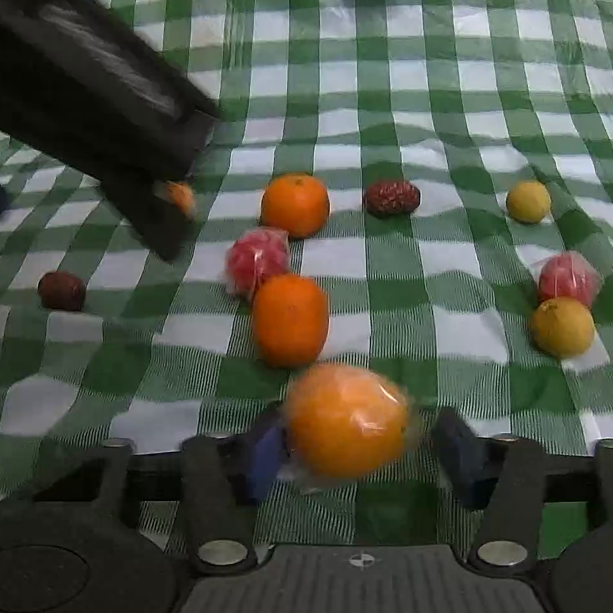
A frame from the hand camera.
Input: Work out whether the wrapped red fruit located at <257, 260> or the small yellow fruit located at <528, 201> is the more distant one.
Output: That's the small yellow fruit.
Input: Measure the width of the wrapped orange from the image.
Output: 4 cm wide.
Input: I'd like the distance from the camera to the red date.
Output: Its depth is about 26 cm.
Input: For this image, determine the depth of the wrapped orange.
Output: 13 cm.
